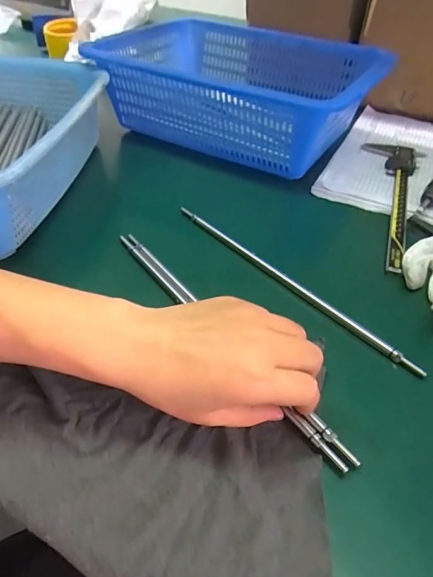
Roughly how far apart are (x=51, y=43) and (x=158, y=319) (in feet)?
2.461

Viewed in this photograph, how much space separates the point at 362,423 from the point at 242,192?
0.350 meters

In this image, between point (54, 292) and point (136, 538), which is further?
point (54, 292)

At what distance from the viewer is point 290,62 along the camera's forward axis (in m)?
0.622

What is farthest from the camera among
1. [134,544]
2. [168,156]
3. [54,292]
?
[168,156]

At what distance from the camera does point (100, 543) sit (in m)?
0.216

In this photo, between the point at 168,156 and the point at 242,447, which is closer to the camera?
the point at 242,447

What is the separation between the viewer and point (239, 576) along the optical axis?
208 mm

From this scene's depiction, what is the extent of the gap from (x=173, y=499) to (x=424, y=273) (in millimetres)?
295

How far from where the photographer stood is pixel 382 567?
217mm

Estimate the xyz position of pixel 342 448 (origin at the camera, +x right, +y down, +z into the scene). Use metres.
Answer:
(0.077, 0.098, 0.254)

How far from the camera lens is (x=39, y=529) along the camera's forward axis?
221 millimetres

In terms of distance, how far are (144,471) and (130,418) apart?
0.038 meters

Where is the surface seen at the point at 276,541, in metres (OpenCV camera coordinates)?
(0.032, 0.135, 0.220)

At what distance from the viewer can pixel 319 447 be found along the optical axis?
0.256 m

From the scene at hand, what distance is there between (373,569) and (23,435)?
0.213m

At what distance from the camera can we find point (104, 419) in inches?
10.56

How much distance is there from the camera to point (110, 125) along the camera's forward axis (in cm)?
75.2

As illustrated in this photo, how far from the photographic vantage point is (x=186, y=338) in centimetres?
23.0

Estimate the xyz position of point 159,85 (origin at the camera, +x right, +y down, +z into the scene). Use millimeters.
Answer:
(-69, -245, 500)

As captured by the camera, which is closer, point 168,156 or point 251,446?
point 251,446

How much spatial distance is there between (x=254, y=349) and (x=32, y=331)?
0.118 meters

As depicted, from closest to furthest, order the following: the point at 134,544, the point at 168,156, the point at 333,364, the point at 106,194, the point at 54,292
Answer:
the point at 134,544 → the point at 54,292 → the point at 333,364 → the point at 168,156 → the point at 106,194
